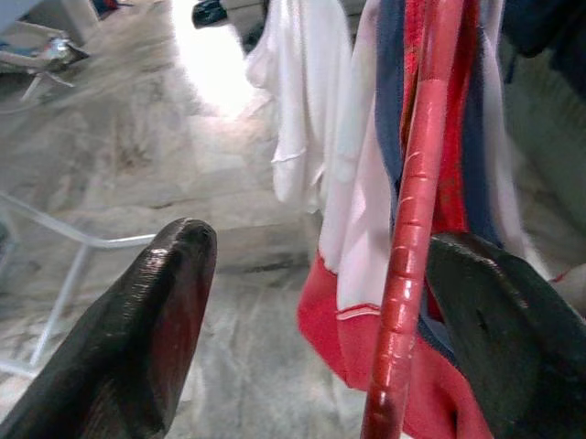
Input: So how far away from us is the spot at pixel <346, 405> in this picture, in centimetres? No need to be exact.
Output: 77 centimetres
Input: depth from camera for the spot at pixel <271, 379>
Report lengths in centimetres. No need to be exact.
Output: 81 centimetres
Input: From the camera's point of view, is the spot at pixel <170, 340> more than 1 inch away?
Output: Yes
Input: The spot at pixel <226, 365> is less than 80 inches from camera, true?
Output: Yes
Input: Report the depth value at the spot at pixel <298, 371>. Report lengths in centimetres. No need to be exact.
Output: 82 centimetres
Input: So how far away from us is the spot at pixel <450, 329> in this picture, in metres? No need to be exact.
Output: 0.09 metres
